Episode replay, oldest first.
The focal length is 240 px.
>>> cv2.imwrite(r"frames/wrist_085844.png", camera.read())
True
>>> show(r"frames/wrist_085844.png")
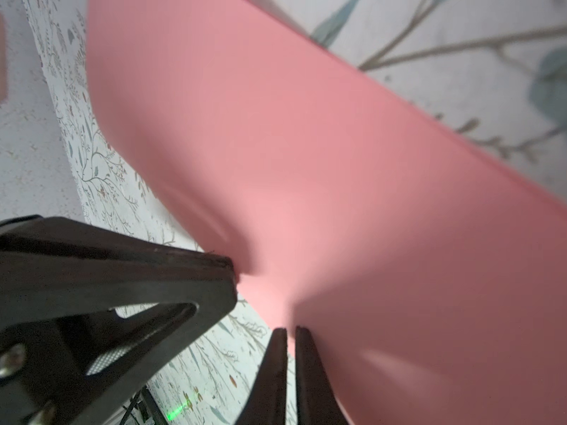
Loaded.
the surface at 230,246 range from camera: 115 mm
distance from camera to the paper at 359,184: 64 mm
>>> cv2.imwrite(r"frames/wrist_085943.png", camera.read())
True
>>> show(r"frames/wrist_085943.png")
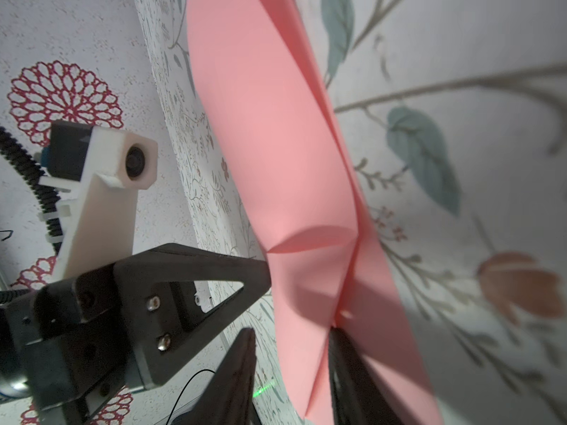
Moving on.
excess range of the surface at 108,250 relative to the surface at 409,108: 109 mm
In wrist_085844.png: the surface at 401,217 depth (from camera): 59 mm
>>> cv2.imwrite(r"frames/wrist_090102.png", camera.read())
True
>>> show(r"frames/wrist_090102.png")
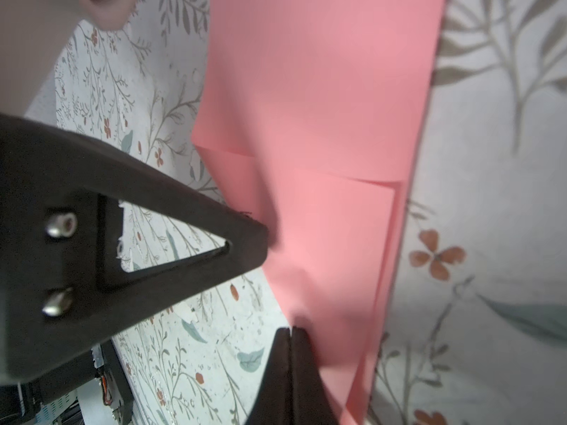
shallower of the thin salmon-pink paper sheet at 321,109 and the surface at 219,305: the thin salmon-pink paper sheet at 321,109
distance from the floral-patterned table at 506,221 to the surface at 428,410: 56 mm
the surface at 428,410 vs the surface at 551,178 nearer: the surface at 551,178
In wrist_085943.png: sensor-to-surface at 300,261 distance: 104 mm
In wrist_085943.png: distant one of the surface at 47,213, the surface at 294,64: the surface at 47,213
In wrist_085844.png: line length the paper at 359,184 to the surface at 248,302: 80 mm
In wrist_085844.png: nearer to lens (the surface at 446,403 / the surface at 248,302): the surface at 446,403
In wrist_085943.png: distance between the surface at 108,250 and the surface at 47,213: 38 mm
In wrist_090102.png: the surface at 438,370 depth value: 66 mm
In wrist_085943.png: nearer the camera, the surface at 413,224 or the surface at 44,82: the surface at 413,224
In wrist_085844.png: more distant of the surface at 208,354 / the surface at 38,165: the surface at 38,165
